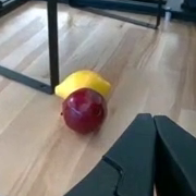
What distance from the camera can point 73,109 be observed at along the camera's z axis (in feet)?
1.220

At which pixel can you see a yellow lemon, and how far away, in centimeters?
(83, 82), 41.5 centimeters

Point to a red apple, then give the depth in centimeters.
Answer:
(85, 110), 36.8 centimeters

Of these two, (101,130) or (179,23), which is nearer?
(101,130)

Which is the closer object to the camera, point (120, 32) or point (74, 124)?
point (74, 124)

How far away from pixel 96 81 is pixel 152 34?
0.288 metres

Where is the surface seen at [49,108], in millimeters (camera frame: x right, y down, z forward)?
(-57, 12, 429)

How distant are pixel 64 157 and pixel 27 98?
0.405 feet

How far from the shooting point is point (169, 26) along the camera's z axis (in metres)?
0.709

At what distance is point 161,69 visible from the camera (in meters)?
0.537

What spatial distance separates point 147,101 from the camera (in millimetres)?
451

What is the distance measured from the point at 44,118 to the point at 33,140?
1.61 inches

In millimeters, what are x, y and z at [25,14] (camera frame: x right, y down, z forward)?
(-149, -173, 732)

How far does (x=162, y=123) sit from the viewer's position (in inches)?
3.80

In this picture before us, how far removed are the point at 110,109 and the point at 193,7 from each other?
402 mm

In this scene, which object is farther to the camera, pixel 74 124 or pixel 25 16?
pixel 25 16

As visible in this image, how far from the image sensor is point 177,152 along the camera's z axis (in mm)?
78

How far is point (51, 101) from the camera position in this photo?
1.450 ft

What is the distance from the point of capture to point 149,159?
0.249 ft
